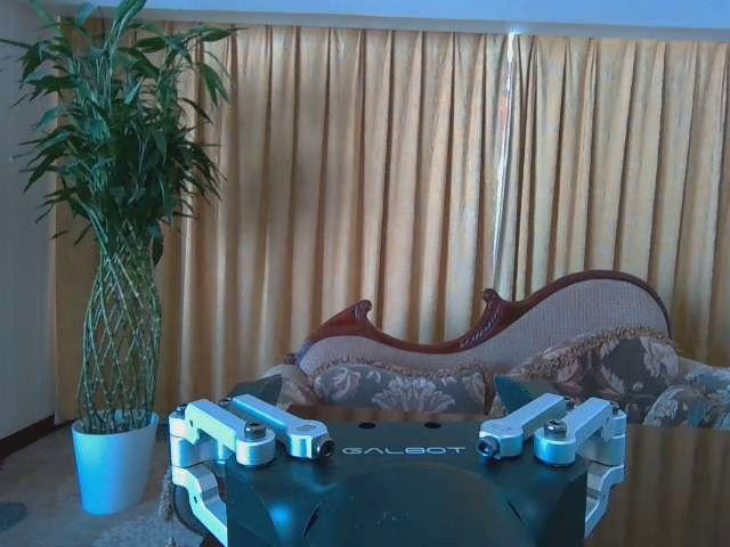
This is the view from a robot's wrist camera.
Input: Under 10 feet from the camera, the point at (552, 212)?
A) Yes
B) No
Output: A) Yes
Input: Is the point at (183, 391) nearer the camera than the point at (607, 24), or is it the reverse?
A) the point at (607, 24)
B) the point at (183, 391)
Output: A) the point at (607, 24)
Input: Tell me the distance from the viewpoint to the point at (436, 43).
A) 8.1 feet
B) 4.4 feet
C) 2.3 feet
Output: A) 8.1 feet
Input: Tell me the distance from the viewpoint to the point at (37, 231).
A) 17.2 feet
B) 1.7 feet
C) 3.7 feet
D) 8.0 feet
Output: D) 8.0 feet
Input: Which is closer: the point at (273, 198), the point at (197, 153)?
A) the point at (273, 198)
B) the point at (197, 153)
Output: B) the point at (197, 153)
Input: Say how far the point at (273, 198) is from the point at (183, 391).
A) 2.2 feet
B) 4.0 feet
Output: B) 4.0 feet
Input: Could you work out the distance between the point at (552, 212) and the point at (197, 153)?
A) 2.9 feet
B) 6.2 feet
C) 29.0 feet
D) 13.4 feet
Output: B) 6.2 feet
